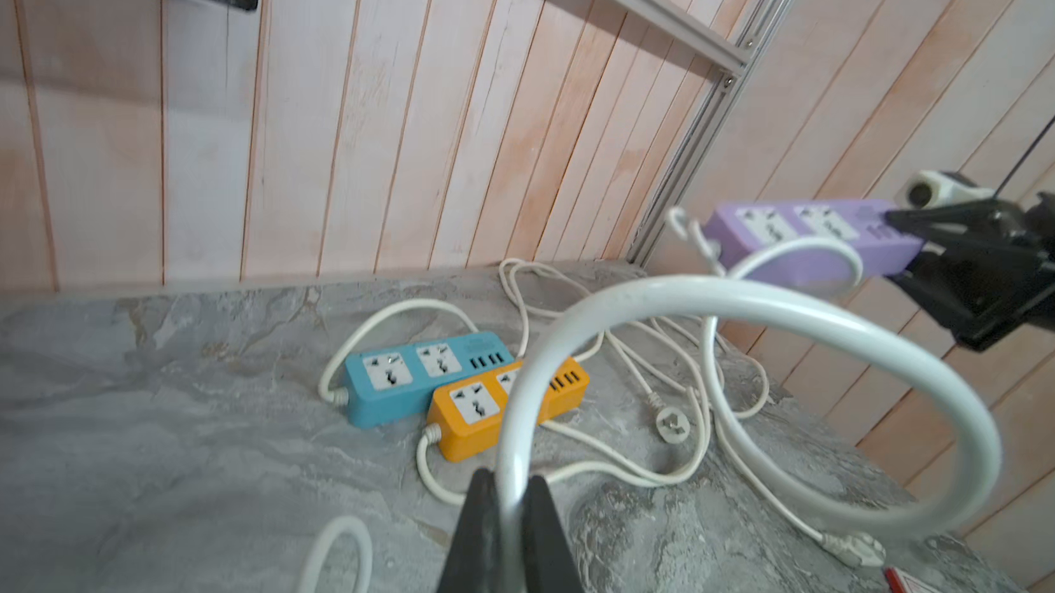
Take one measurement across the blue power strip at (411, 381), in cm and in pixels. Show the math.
True size ~ 13.4 cm
Edges: (349, 393), (498, 366)
Size in the image = sqrt((498 - 349)**2 + (393 - 366)**2) = 151 px
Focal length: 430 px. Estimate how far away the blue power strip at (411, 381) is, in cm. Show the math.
Depth = focal length * true size / size in the image = 430 * 13.4 / 151 = 38.2 cm
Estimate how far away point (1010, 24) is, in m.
0.52
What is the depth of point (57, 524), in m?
0.23
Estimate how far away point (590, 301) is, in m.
0.09
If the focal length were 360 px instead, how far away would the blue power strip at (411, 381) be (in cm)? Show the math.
Depth = focal length * true size / size in the image = 360 * 13.4 / 151 = 31.9 cm
